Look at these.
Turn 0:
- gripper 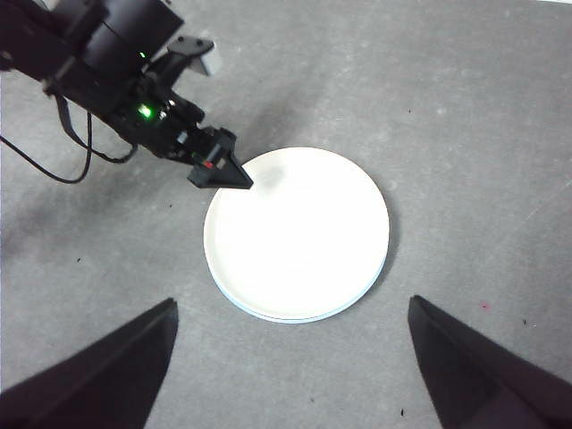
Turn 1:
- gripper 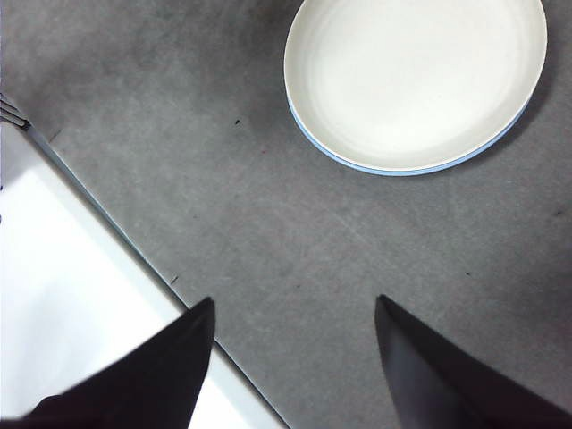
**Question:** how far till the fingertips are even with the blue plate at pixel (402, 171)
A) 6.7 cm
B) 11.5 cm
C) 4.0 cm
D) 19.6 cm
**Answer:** D)

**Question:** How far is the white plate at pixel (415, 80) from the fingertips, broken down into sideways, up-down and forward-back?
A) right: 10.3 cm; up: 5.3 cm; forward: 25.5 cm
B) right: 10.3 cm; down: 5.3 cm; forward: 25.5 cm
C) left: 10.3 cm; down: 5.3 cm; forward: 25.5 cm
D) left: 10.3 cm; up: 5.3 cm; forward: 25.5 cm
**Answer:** A)

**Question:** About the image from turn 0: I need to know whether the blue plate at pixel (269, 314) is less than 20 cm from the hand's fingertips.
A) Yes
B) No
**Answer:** B)

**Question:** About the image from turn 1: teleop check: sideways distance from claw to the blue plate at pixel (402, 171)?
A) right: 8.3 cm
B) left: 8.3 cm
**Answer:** A)

